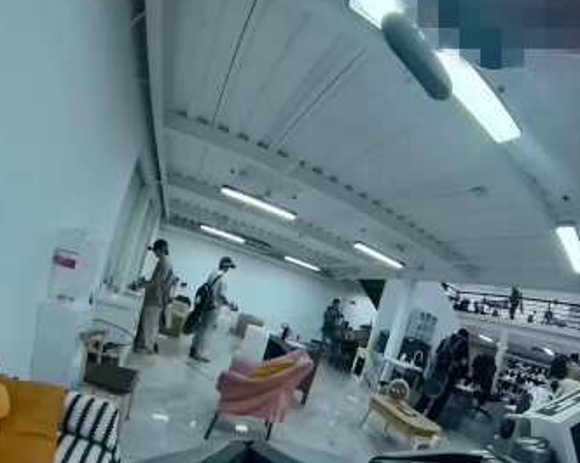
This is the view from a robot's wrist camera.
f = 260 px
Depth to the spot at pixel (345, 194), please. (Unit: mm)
3534 mm
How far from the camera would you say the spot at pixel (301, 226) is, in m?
4.876 m
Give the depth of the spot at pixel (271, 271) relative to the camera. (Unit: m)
4.861 m
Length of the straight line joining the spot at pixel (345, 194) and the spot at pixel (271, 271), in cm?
208.3 cm
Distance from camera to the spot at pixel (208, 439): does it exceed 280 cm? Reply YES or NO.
NO
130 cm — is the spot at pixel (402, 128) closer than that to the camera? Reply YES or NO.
NO
